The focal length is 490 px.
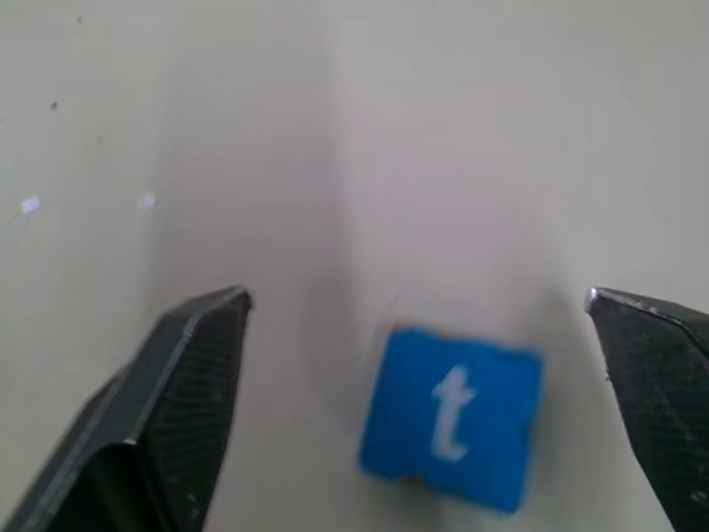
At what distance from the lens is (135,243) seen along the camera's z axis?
0.419 ft

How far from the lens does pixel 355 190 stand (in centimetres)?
13.0

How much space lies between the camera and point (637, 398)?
0.08 m

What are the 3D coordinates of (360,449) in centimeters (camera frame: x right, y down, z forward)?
(0.1, 3.5, 9.3)

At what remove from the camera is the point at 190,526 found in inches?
2.54

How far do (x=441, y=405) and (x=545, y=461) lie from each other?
0.082ft

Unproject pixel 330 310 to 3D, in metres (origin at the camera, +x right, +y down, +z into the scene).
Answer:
(-0.006, 0.011, 0.116)

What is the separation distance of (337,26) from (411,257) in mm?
84

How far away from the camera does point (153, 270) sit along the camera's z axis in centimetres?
12.4

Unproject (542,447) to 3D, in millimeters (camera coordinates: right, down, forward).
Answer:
(38, 37, 99)

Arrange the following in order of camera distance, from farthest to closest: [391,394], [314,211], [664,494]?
[314,211] > [391,394] > [664,494]

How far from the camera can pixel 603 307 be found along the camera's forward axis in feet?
0.31

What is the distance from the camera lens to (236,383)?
0.09 m

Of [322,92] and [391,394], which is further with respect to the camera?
[322,92]

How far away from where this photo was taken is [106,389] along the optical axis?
6.3 cm

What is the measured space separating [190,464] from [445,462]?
4.7 centimetres

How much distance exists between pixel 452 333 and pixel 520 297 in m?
0.02

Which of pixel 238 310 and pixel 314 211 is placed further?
pixel 314 211

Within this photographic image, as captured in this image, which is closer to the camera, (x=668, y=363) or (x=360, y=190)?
(x=668, y=363)

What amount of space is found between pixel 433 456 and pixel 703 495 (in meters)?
0.04

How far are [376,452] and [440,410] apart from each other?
0.01 m

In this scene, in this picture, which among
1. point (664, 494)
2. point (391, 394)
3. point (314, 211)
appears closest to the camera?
point (664, 494)

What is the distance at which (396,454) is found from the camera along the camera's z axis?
3.59 inches
